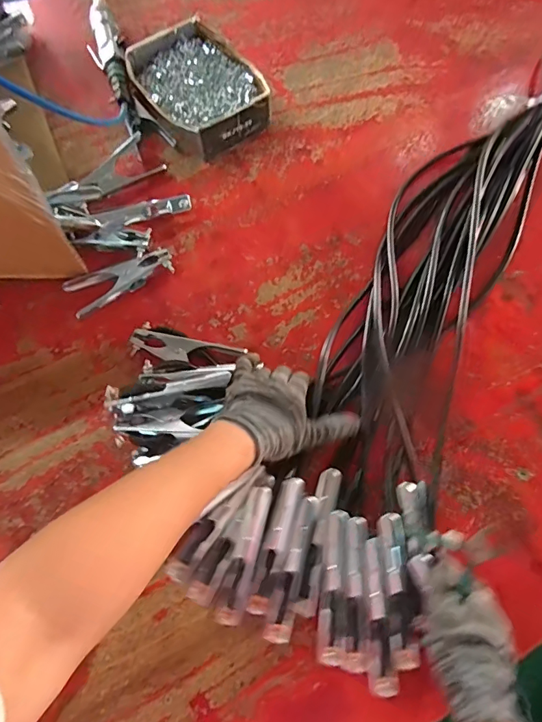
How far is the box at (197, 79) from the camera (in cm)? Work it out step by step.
Edges: (143, 39), (245, 140)
Actual size ~ 20.6 cm
Apparent size = sqrt((245 - 143)**2 + (140 - 39)**2) = 144 px
Focal length ~ 450 px
Depth = focal length * actual size / apparent size = 450 * 20.6 / 144 = 64.4 cm
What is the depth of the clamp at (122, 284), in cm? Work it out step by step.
Edges: (66, 291), (164, 248)
Actual size ~ 13.3 cm
Apparent size = sqrt((164 - 66)**2 + (291 - 248)**2) = 107 px
Depth = focal length * actual size / apparent size = 450 * 13.3 / 107 = 55.9 cm
